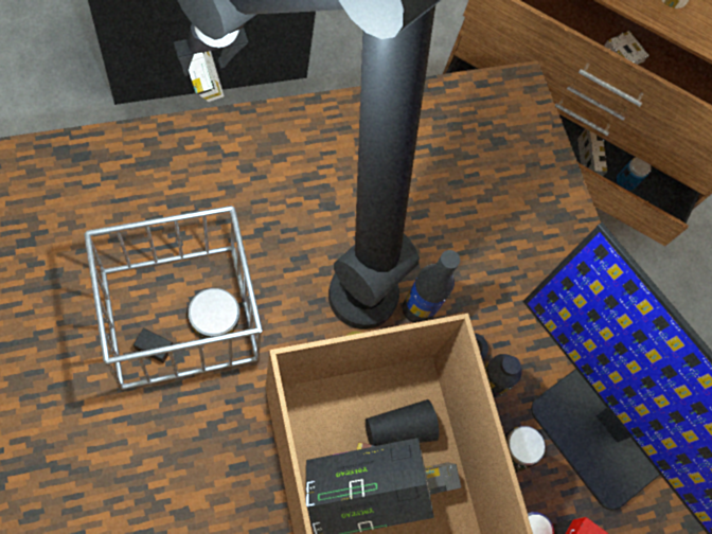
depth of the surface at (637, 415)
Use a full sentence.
From the lens, the surface at (637, 415) is about 1.25 meters away.
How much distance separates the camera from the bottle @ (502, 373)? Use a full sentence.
Judging by eye, the bottle @ (502, 373) is 1.30 meters from the camera.
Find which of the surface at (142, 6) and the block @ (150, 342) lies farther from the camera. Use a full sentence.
From the camera's viewpoint, the farther of the surface at (142, 6) and the block @ (150, 342) is the surface at (142, 6).
